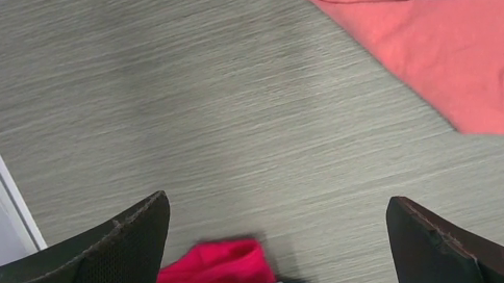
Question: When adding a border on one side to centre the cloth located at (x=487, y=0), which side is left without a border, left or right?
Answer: left

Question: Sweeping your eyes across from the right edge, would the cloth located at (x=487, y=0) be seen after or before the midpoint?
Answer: before

